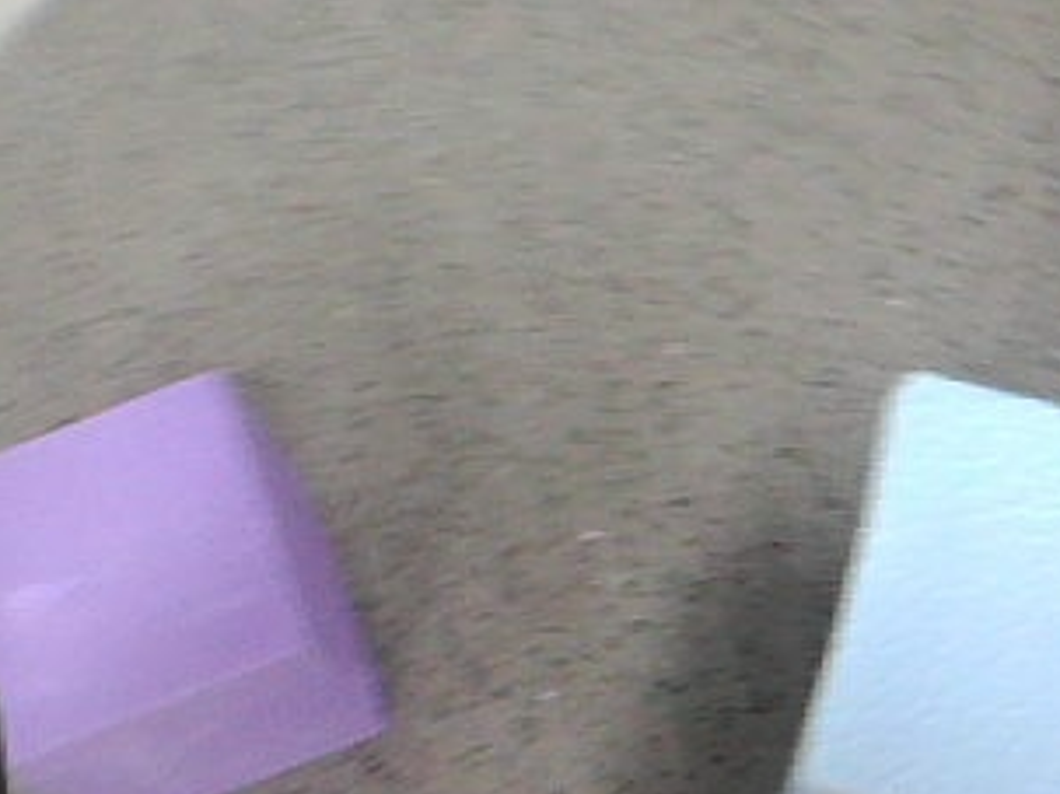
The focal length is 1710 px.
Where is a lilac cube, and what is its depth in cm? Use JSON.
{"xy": [155, 620], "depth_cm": 29.8}
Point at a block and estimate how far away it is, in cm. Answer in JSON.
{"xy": [1044, 540], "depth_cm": 21.9}
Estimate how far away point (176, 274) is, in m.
0.400
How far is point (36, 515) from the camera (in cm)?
30.9
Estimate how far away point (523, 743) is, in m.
0.340
